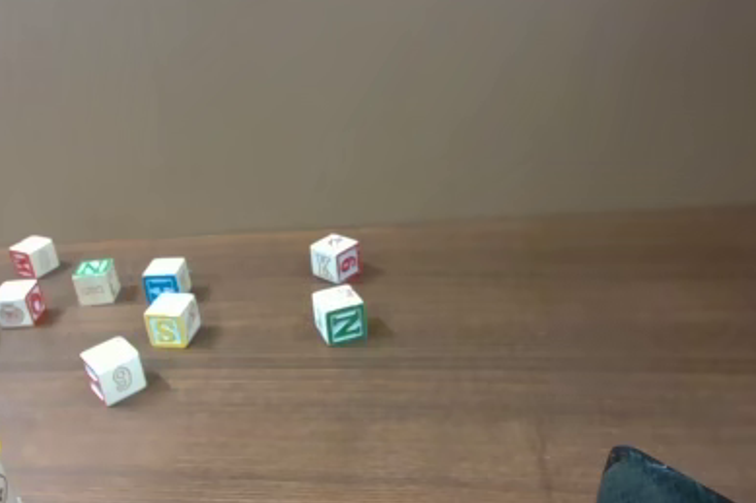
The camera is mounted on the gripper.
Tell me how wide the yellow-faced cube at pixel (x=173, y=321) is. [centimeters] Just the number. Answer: 3.9
